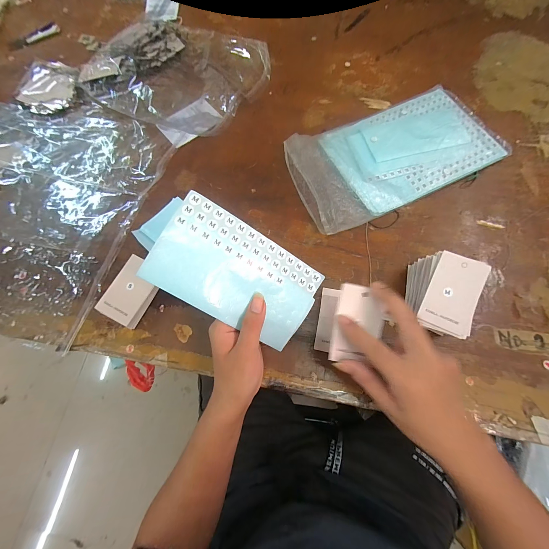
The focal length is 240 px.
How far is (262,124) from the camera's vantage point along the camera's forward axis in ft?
1.350

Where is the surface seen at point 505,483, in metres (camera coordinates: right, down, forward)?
(0.202, 0.183, 0.213)

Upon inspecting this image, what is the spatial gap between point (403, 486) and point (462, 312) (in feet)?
1.021

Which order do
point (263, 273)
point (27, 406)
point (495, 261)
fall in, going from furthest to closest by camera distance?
point (27, 406) → point (495, 261) → point (263, 273)

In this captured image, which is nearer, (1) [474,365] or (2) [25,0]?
(1) [474,365]

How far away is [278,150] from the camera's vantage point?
1.301ft

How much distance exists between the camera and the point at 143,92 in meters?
0.418

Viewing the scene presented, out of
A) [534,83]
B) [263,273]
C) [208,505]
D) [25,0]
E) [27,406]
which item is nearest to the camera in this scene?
[263,273]

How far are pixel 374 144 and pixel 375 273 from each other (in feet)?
0.686

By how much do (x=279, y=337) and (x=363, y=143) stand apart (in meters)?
0.325

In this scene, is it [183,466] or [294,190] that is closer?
[183,466]

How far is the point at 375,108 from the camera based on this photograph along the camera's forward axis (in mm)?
418

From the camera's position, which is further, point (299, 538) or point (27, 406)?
point (27, 406)

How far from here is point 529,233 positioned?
13.19 inches

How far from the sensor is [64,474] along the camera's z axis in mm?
854

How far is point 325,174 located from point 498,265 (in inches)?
10.37

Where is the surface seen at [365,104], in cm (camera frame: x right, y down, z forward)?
(15.7, -29.4, 42.1)

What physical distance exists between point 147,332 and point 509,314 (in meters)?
0.460

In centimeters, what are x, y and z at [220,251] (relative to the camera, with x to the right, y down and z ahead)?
(-5.0, -2.2, 22.6)

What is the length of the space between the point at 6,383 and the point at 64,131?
1.053 metres

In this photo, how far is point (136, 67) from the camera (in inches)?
17.40

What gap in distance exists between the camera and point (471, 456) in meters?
0.210

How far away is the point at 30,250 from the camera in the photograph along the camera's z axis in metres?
0.340
